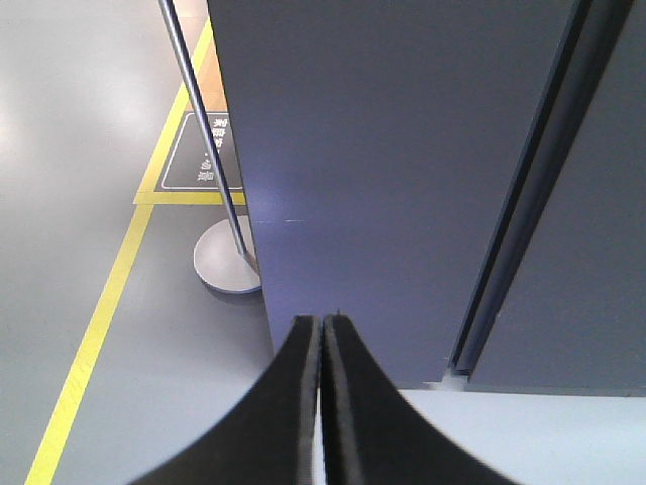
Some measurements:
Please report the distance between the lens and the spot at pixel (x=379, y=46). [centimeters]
Approximately 53.5 cm
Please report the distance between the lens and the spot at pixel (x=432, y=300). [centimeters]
Approximately 86.6 cm
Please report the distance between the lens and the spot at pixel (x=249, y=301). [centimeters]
Approximately 128.9 cm
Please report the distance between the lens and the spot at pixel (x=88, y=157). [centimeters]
Approximately 171.9 cm
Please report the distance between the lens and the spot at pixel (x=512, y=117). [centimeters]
Approximately 59.8 cm
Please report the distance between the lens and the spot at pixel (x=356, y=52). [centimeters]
Approximately 54.0 cm
